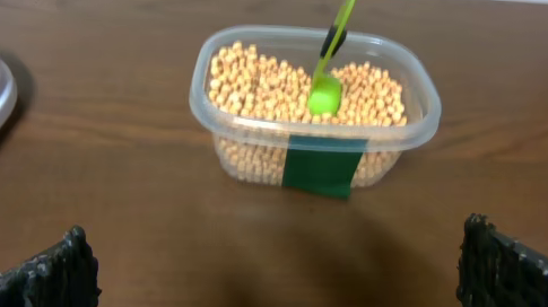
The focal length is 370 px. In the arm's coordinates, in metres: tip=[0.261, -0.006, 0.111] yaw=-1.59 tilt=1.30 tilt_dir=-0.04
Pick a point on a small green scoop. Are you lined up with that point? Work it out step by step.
Small green scoop: pixel (324, 97)
Spot straight below the gripper: below the image
Offset right in the image ≈ 0.041 m
Offset up in the image ≈ 0.164 m
Image right, in the arm's axes = (cos(yaw), sin(yaw)) = (cos(-1.59), sin(-1.59)) = (-0.019, -1.000)
Image up, in the arm's axes = (-sin(yaw), cos(yaw)) = (1.000, -0.019)
Move = offset right * image right + offset up * image up = 0.041 * (-0.019, -1.000) + 0.164 * (1.000, -0.019) = (0.163, -0.044) m
Target = tip + move = (0.261, -0.006) + (0.163, -0.044) = (0.424, -0.050) m
Distance to move = sqrt(0.163^2 + (-0.044)^2) = 0.169 m
Lined up (within 0.02 m)? 0.169 >= 0.02, so no
